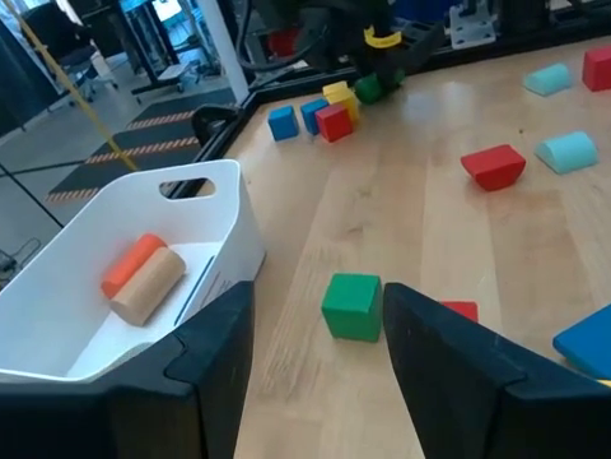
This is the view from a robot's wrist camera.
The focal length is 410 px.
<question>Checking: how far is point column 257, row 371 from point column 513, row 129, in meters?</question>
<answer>Close to 0.317 meters.</answer>
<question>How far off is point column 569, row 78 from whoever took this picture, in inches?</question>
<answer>16.5 inches, roughly.</answer>
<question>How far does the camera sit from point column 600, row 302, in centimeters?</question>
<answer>The depth is 23.5 centimeters.</answer>
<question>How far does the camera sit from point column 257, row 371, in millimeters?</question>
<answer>261 millimeters.</answer>
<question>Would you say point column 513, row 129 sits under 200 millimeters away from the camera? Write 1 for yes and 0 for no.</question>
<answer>0</answer>
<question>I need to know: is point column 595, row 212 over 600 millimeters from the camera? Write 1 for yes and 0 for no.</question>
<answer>0</answer>
